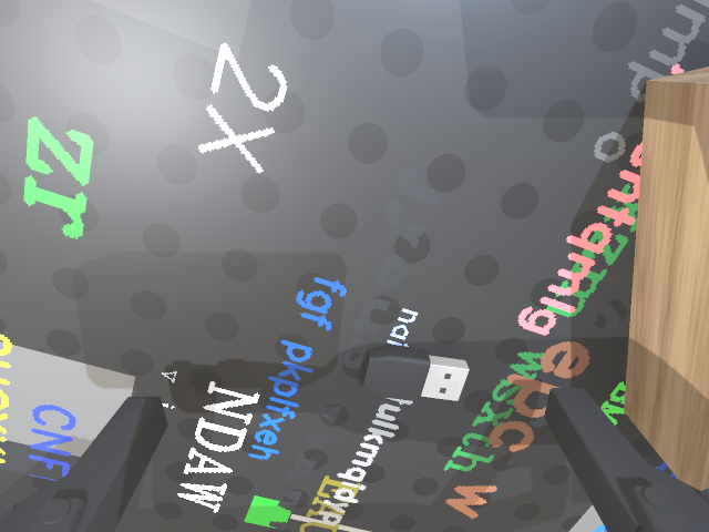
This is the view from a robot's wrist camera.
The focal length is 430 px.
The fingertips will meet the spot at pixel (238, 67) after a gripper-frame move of 1.0 in left, 3.3 in up and 0.6 in forward.
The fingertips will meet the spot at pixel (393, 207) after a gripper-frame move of 0.4 in right, 2.0 in up and 0.6 in forward.
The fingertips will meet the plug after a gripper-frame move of 0.6 in right, 0.2 in up and 0.3 in forward.
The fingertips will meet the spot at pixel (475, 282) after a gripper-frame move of 1.3 in right, 1.2 in up and 0.6 in forward.
